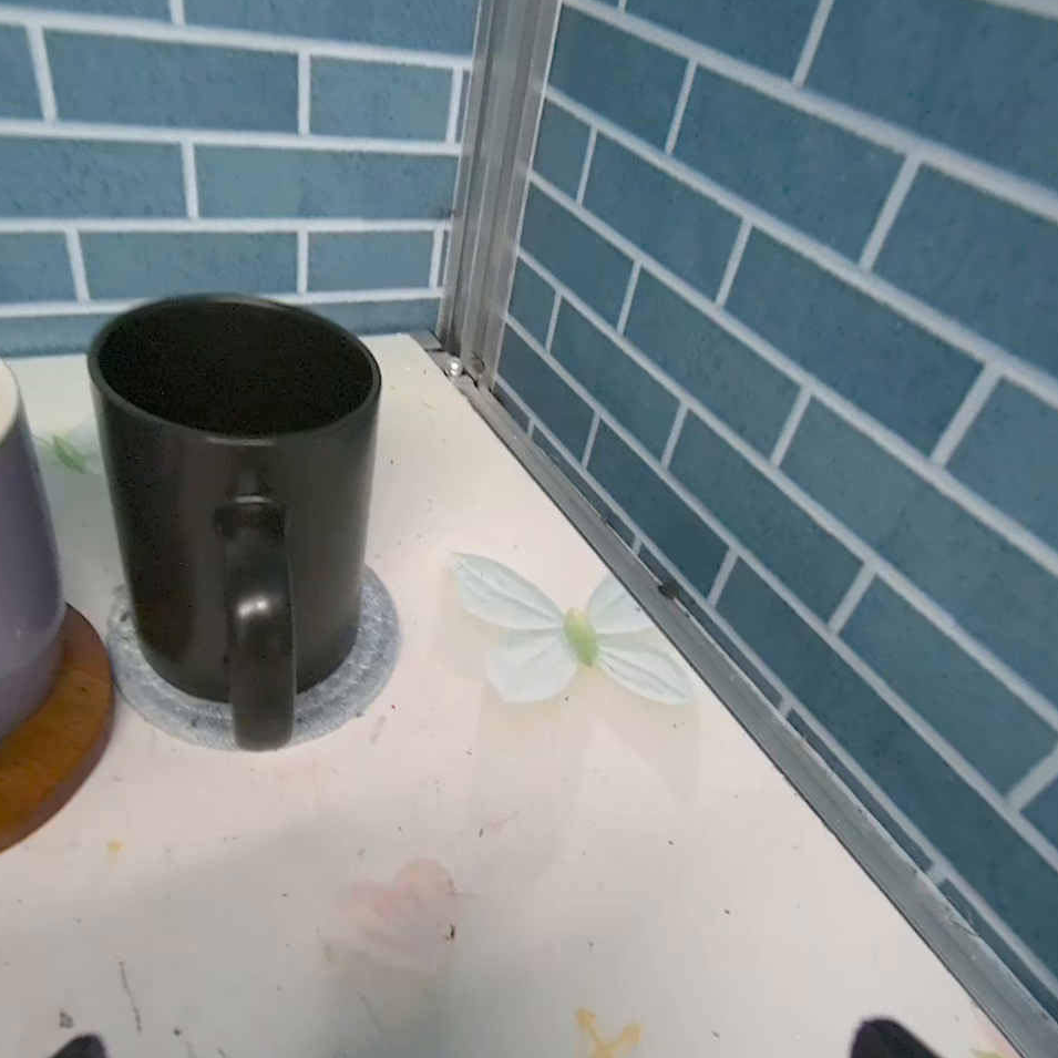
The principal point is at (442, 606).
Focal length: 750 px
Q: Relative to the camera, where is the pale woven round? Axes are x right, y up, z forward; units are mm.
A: (-37, -1, 290)
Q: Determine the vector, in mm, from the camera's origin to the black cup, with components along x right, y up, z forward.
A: (-62, 34, 200)
